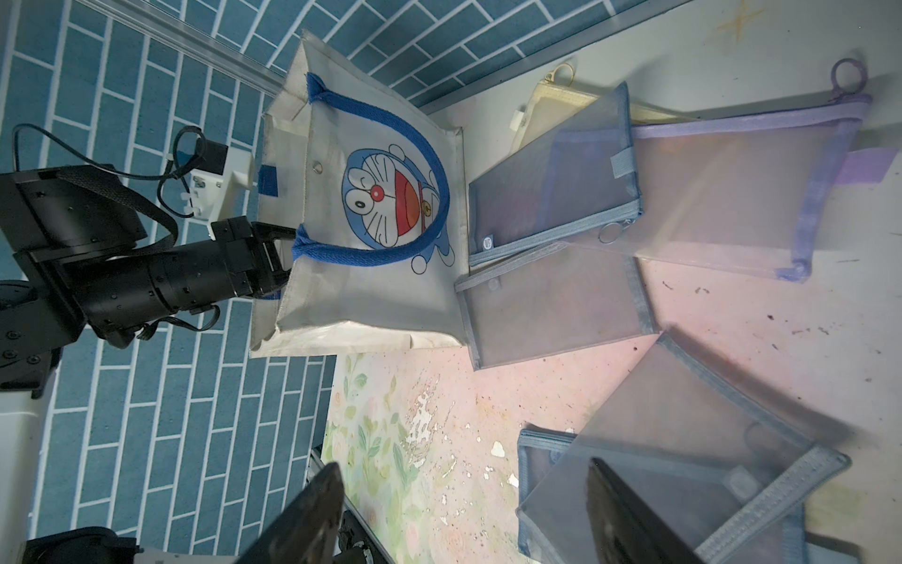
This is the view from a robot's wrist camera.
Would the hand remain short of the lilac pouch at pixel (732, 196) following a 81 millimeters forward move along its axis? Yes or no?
yes
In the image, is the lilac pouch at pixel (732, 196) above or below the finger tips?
The lilac pouch at pixel (732, 196) appears above the finger tips in the image.
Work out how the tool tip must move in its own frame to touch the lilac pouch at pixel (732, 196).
Shift 22.0 centimeters to the right, 3.8 centimeters up and 19.8 centimeters forward.
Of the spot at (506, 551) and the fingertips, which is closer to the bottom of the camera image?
The spot at (506, 551) is closer to the bottom edge than the fingertips.
